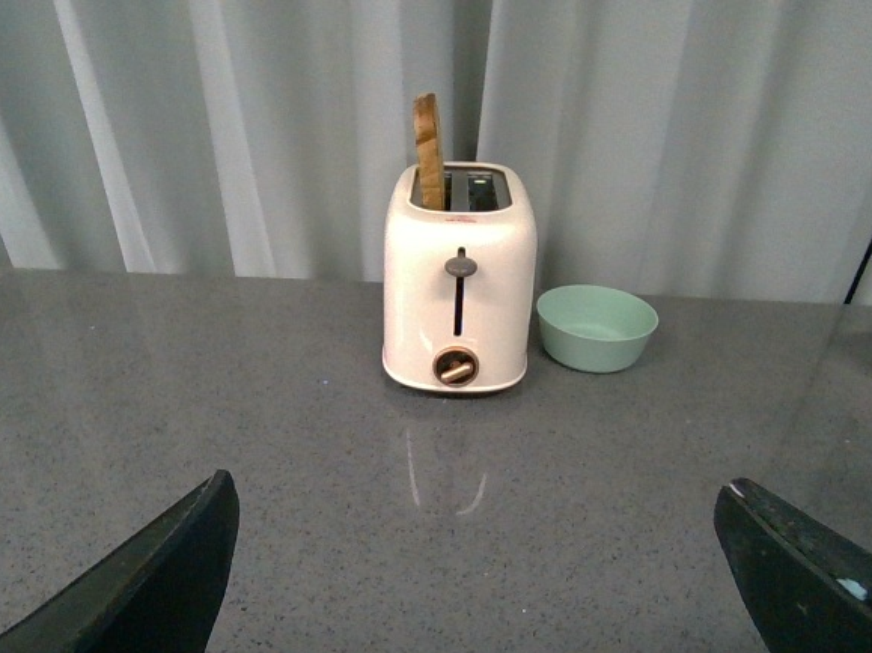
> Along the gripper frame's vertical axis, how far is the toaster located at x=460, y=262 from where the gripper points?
8.8 centimetres down
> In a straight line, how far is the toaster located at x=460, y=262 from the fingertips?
approximately 36.9 centimetres
